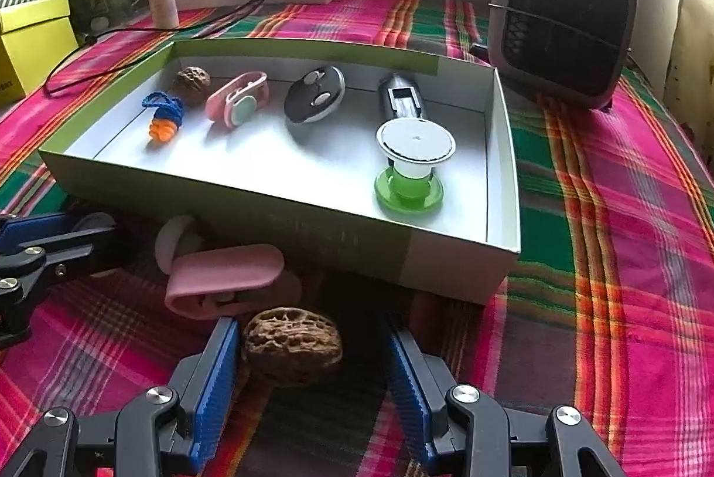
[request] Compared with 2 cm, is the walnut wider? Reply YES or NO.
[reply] YES
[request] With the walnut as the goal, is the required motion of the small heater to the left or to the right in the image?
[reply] left
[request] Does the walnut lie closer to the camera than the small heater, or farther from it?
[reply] closer
